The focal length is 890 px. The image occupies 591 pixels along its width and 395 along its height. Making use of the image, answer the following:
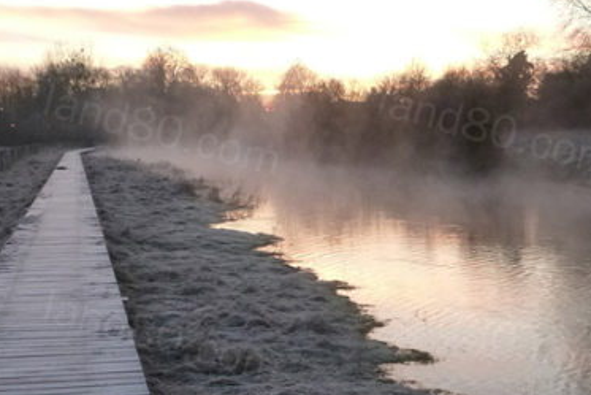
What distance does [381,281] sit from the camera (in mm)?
12059

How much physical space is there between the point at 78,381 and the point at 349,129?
36.1 m

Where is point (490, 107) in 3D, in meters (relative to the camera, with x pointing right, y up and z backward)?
(7.42, 3.41, -33.78)

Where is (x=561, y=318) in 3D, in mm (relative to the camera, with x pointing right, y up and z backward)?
(2939, -1332, -9687)

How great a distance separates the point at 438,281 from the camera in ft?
39.3

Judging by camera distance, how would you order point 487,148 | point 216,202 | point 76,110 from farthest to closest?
1. point 76,110
2. point 487,148
3. point 216,202

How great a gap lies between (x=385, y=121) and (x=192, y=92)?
36.6 metres

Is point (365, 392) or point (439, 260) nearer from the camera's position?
point (365, 392)

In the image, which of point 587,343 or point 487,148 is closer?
point 587,343

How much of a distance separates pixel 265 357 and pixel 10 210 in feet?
41.5

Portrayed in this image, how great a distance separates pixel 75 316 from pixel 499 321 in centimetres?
458

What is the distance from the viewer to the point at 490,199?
939 inches

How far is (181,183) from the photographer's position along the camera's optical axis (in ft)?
91.6

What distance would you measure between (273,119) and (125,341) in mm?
45310

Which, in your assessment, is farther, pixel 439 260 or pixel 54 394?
pixel 439 260

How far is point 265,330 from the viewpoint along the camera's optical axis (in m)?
8.46

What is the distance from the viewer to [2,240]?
1307cm

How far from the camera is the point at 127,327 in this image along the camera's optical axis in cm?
712

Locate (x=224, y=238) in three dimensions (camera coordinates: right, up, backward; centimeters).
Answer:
(-125, -73, -1566)

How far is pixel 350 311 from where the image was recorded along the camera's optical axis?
994 cm

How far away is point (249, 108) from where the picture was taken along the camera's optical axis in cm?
6081

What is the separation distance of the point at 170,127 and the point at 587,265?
5699cm

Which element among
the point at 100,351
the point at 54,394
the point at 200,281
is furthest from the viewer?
the point at 200,281
